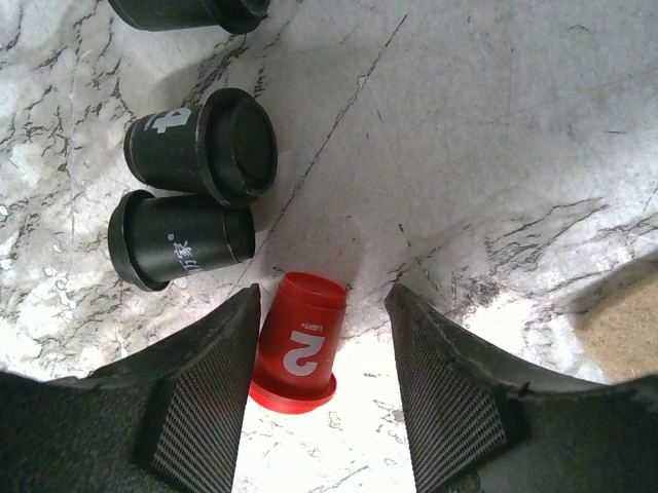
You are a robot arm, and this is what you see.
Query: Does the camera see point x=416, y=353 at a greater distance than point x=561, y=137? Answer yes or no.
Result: no
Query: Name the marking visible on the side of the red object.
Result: a white number 2
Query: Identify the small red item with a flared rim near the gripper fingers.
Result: a small toy cup with a lid
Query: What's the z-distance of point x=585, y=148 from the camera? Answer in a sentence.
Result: In camera coordinates, point x=585, y=148 has a depth of 126 millimeters.
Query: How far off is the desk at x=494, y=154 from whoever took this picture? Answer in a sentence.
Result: The desk at x=494, y=154 lies at roughly 131 millimeters from the camera.
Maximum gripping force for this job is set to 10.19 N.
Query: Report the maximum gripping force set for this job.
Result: 10.19 N
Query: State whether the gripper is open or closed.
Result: open
